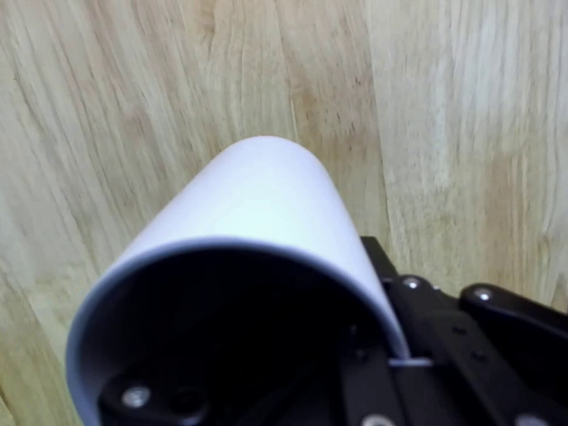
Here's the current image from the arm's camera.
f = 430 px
distance from camera to the surface at (511,88), in millimetres? Leave out the unit.
Answer:
286
How much larger is the depth of the surface at (6,326) than that of the surface at (67,101), in millimetres? Leave out the unit.
Answer:
47
From where this photo was taken, how far away is the surface at (280,68), in millimetres? Leave out the unit.
Answer:
262
Please report how much more distance separates the camera from the surface at (373,174) than from the surface at (363,361). Report lengths in millimetres. Leave out the unit.
Answer:
207
